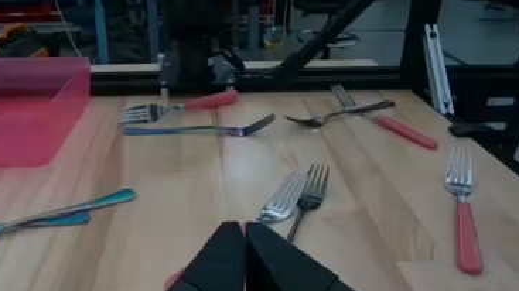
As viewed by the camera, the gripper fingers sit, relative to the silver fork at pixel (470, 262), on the left.
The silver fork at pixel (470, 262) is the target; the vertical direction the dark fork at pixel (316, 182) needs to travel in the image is down.
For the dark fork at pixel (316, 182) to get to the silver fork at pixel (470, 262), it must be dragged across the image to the right.
